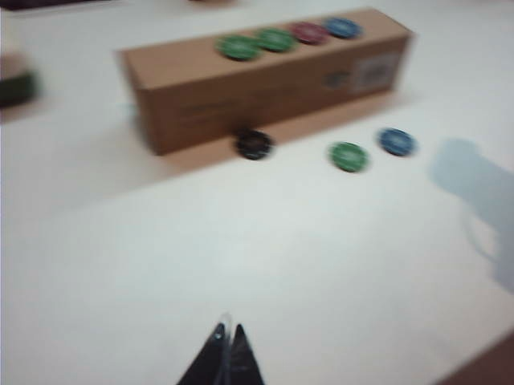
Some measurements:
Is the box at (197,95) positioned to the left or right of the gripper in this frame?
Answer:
left
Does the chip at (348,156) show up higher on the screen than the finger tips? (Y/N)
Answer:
Y.
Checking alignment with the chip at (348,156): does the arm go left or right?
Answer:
right
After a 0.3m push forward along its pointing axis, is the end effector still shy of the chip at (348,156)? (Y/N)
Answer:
N.
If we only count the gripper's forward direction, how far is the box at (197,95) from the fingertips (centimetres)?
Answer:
23.8
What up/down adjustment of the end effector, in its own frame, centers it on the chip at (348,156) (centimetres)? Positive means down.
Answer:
5.9
